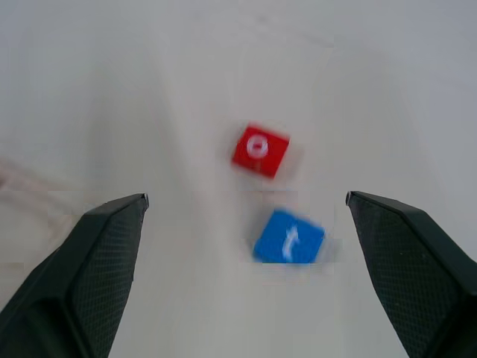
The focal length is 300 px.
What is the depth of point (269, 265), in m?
0.168
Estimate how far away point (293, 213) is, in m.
0.184
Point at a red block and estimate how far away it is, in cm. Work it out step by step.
Position in the image: (261, 149)
Edge pixels: (239, 141), (282, 158)
Span in the image = √((282 - 239)² + (158 - 141)²) = 46 px
Real span ≈ 3.3 cm
Distance = focal length × real span / span in the image = 300 × 3.3 / 46 = 21.5 cm
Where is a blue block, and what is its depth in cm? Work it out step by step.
Position in the image: (291, 240)
Edge pixels: (263, 231), (316, 255)
Span in the image = √((316 - 263)² + (255 - 231)²) = 58 px
Real span ≈ 3.2 cm
Distance = focal length × real span / span in the image = 300 × 3.2 / 58 = 16.6 cm
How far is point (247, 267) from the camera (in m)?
0.167
